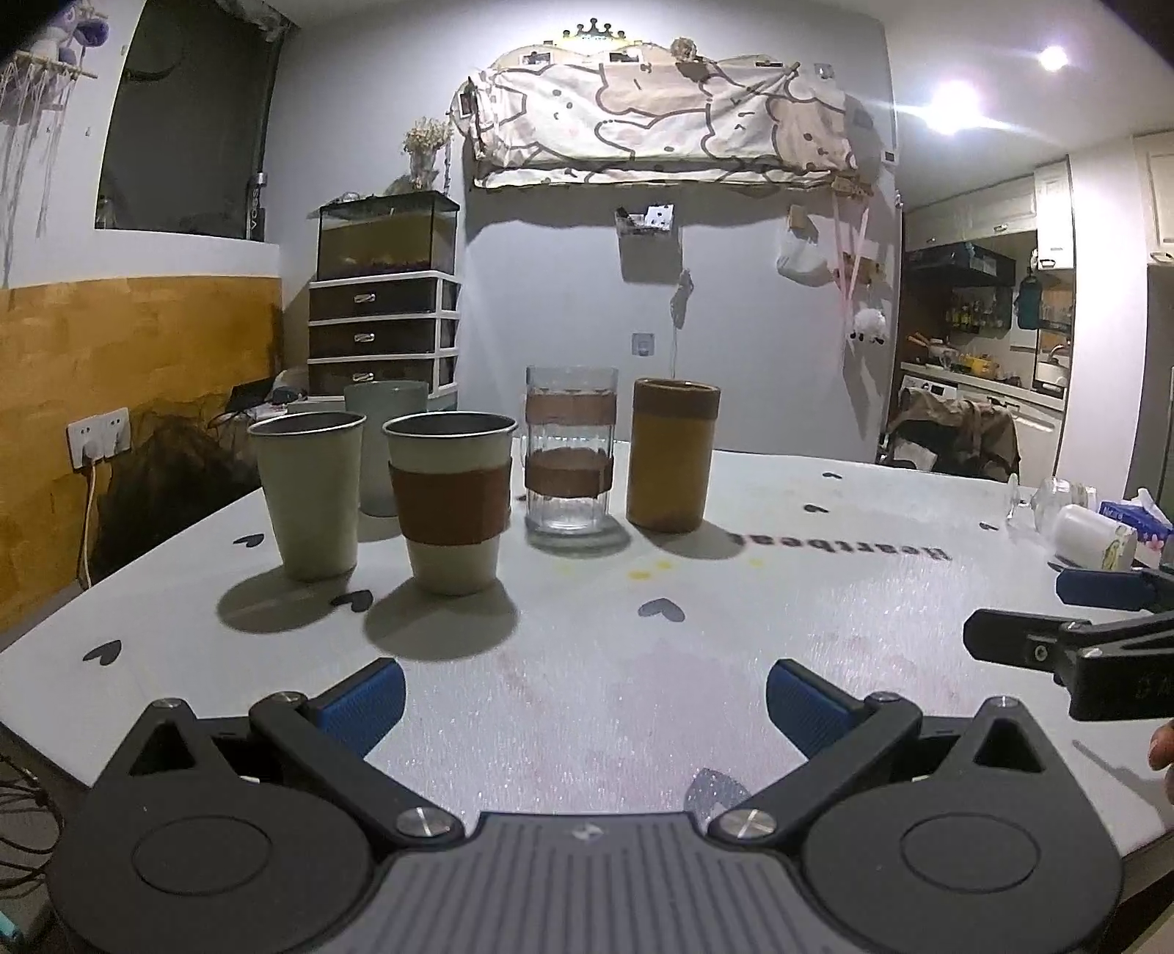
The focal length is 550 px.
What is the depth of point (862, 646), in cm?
28.9
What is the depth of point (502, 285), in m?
1.239
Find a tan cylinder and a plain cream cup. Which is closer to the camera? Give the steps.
Tan cylinder: pixel (674, 415), depth ≈ 41.6 cm
Plain cream cup: pixel (307, 455), depth ≈ 29.9 cm
Depths: 29.9 < 41.6
Closer: plain cream cup
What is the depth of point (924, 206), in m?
2.422
